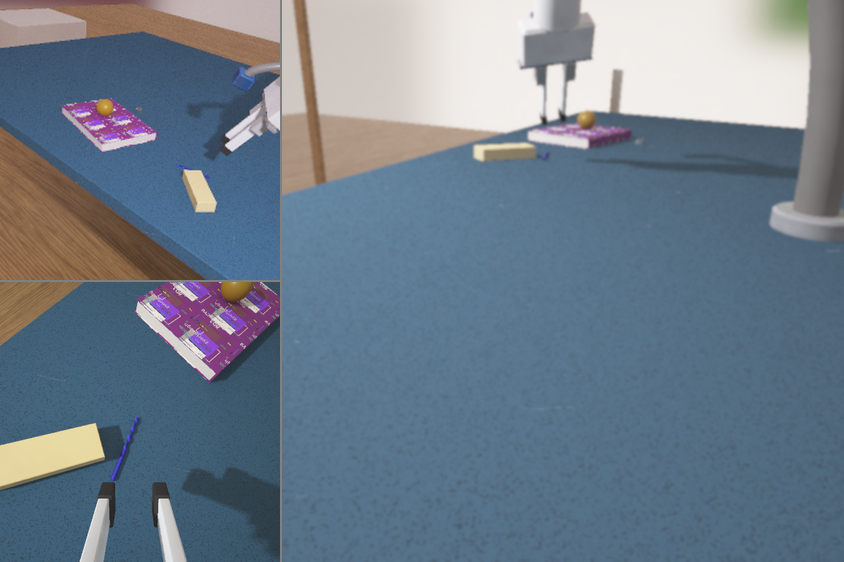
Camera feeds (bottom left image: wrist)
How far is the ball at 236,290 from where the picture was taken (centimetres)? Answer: 25 cm
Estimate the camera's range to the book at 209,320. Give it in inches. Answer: 10 in
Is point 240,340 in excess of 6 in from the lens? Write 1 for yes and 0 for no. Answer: 1
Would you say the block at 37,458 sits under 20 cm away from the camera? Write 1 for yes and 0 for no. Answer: 1
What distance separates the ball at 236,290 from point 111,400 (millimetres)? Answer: 219 mm
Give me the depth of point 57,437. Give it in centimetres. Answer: 17 cm
